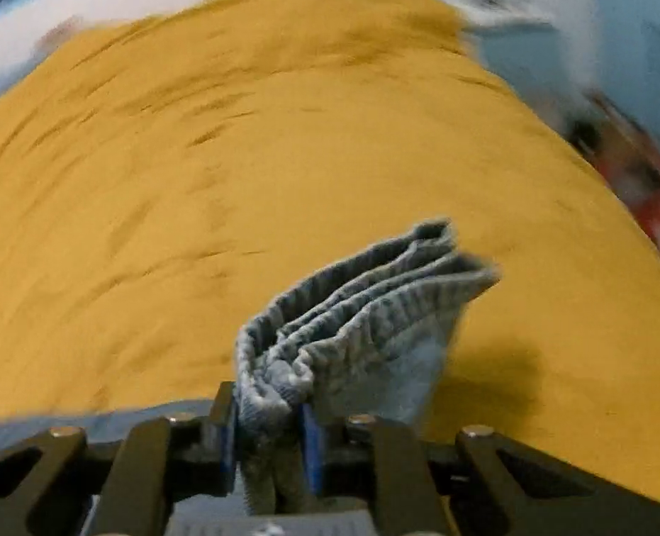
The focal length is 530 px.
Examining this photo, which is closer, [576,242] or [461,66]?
[576,242]

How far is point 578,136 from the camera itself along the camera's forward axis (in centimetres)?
154.2

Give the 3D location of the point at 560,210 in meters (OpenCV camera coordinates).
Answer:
(0.207, -0.050, 0.444)

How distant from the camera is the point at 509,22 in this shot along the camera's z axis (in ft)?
4.018

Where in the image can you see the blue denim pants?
(368, 316)

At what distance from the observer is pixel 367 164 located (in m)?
0.605

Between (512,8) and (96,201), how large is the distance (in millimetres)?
1252

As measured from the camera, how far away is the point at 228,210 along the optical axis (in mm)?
590

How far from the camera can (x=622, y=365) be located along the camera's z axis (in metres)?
0.292

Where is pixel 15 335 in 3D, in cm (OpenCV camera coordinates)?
(-32.3, 7.1, 48.0)

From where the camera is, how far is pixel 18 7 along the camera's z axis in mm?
1493

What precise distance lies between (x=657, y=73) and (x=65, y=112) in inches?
65.17

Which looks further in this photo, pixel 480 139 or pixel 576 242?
pixel 480 139

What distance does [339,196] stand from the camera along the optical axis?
55.7 centimetres

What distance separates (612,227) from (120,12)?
1637 millimetres

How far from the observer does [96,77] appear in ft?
3.819

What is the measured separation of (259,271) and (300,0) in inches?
35.11

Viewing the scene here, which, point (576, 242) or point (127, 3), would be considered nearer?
point (576, 242)
